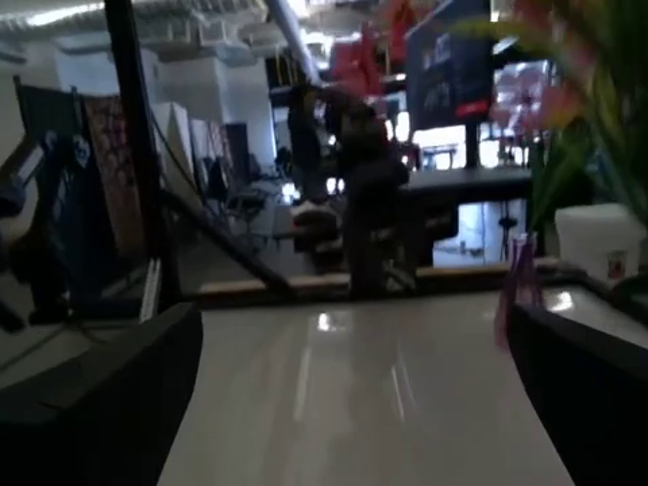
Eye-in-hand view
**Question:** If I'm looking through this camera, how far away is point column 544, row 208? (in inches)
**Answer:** 20.2 inches.

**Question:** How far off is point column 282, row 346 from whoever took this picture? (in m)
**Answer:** 0.623 metres.

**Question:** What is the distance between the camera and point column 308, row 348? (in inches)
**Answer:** 23.9 inches.

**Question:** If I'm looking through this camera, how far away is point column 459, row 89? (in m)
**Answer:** 1.215 metres.

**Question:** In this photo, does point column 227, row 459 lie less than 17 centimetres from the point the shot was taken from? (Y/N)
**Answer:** N.

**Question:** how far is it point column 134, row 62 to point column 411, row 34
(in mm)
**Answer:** 1069 millimetres.

